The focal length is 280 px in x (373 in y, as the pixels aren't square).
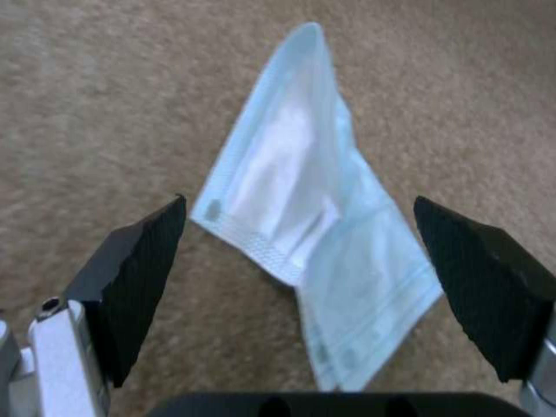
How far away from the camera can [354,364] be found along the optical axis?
116 millimetres

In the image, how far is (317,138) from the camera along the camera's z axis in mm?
145

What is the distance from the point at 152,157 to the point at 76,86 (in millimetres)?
50

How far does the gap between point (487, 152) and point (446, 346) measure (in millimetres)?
157

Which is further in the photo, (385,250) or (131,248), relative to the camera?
(385,250)

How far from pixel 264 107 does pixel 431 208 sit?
8.6 cm

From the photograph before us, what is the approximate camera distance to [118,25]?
0.170 metres

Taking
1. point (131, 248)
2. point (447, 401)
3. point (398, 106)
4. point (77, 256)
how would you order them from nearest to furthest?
point (447, 401), point (131, 248), point (77, 256), point (398, 106)

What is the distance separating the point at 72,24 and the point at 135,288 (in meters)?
0.146

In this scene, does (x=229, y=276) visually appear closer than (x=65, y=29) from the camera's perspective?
Yes

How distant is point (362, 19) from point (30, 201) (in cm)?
27.1

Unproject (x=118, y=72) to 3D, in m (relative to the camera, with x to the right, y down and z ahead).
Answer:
(-0.089, -0.057, 0.156)

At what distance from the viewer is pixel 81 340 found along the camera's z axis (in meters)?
0.061

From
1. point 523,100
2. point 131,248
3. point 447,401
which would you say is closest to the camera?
point 447,401

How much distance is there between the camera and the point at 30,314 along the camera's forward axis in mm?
100

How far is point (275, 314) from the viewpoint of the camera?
0.413ft

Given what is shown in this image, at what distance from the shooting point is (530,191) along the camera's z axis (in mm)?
235

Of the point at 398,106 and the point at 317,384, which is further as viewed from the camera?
the point at 398,106

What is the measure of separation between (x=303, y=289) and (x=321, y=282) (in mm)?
10

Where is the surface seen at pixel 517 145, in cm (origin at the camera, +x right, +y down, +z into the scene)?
(22.3, -4.3, 25.9)

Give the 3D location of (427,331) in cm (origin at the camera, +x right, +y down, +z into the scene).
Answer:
(7.8, 4.9, 14.7)

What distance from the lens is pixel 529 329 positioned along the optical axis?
7.1 cm

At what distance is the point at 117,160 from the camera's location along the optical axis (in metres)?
0.135
